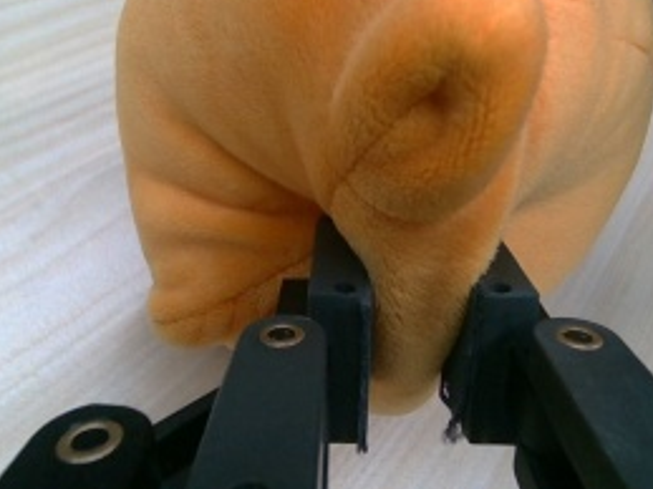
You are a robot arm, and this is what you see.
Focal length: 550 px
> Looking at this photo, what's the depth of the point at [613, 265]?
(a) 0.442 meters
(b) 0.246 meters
(b)
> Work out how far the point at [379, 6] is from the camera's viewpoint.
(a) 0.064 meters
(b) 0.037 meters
(a)
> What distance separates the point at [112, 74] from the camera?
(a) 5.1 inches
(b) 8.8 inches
(b)
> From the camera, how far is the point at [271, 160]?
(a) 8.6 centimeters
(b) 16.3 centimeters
(a)
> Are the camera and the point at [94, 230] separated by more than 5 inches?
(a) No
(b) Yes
(b)
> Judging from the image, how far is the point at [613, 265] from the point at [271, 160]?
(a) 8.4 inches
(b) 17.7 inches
(a)
